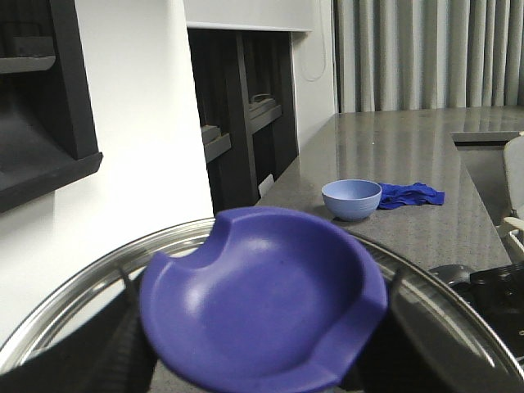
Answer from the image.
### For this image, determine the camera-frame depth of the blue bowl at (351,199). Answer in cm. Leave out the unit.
103.0

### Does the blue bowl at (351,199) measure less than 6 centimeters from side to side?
no

